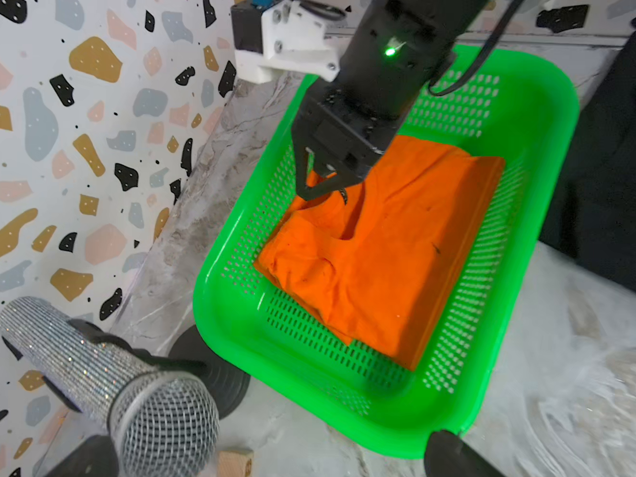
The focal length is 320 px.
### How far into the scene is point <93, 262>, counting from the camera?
39.4 cm

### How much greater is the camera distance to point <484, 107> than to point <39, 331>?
18.3 cm

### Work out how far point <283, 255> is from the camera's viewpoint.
36.9 cm

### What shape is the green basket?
It is a rectangle with rounded corners.

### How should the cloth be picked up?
Pinch a raised fold and lift gently.

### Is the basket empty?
No, there is a cloth in the basket.

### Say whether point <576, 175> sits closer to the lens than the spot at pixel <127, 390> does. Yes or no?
no

